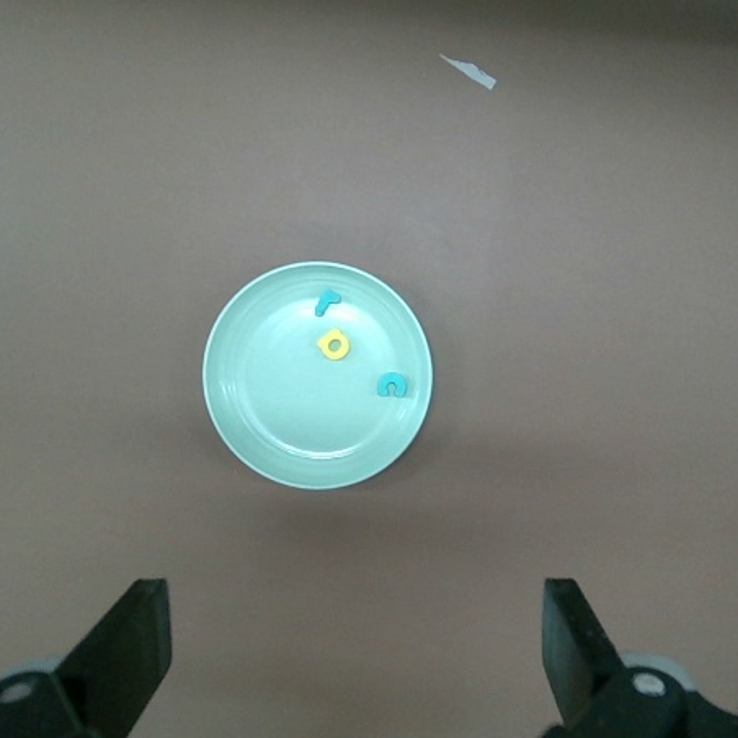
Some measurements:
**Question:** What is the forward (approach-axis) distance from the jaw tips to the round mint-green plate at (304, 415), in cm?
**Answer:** about 40.6 centimetres

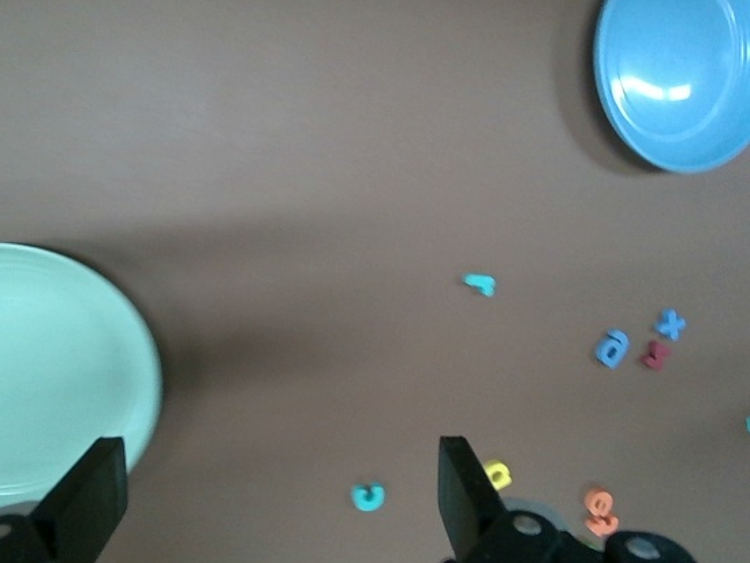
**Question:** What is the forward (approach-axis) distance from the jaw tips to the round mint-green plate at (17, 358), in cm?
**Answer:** about 19.5 centimetres

